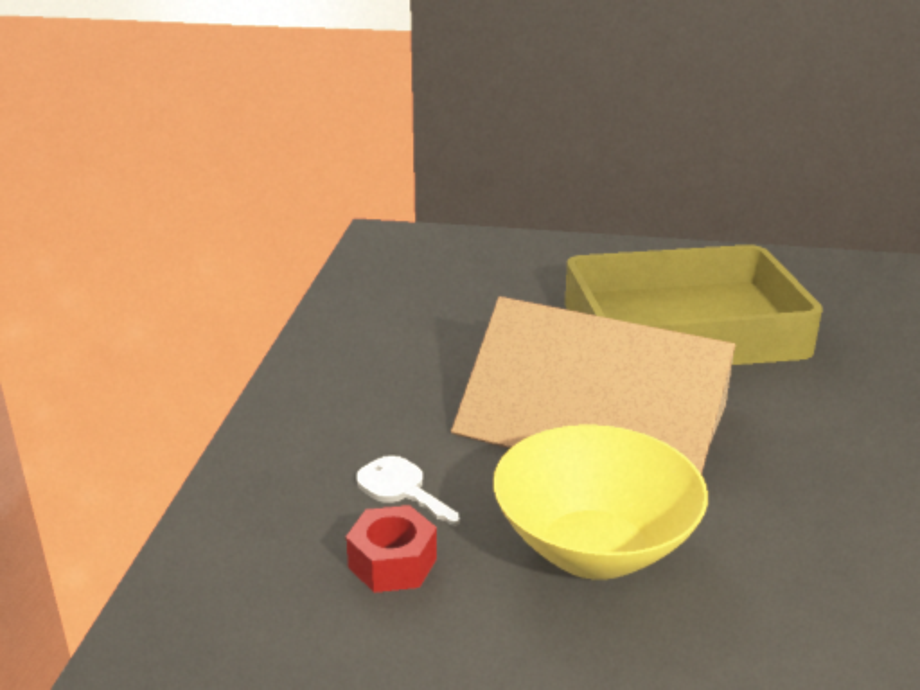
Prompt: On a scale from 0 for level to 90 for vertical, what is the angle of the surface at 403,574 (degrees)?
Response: 90

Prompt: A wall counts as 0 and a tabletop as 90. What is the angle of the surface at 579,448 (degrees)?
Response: 30

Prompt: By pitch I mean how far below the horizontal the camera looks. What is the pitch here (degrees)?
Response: 30

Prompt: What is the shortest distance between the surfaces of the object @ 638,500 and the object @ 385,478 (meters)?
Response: 0.028

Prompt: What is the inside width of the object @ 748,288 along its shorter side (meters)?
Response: 0.084

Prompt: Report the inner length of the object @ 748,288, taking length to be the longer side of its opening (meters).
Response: 0.117

